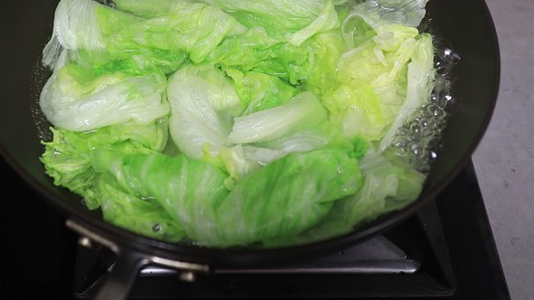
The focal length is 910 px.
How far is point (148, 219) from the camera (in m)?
0.491
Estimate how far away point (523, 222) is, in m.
0.551
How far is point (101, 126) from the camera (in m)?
0.532
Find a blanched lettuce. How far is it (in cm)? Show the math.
Position in the image: (235, 100)
Edge pixels: (43, 103), (428, 94)
Size in pixels = √((428 - 43)² + (103 - 94)²) = 385 px
Actual size ≈ 23.0 cm
Distance = focal length × actual size / size in pixels = 910 × 23.0 / 385 = 54.4 cm
